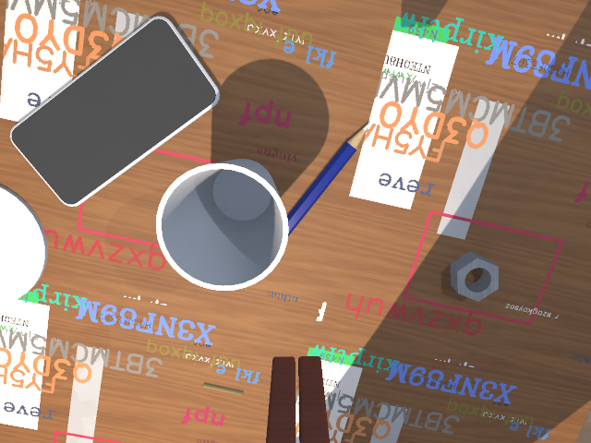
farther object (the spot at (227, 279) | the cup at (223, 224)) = The cup at (223, 224).
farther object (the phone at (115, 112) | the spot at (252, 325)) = The spot at (252, 325).
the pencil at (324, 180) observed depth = 34.4 centimeters.
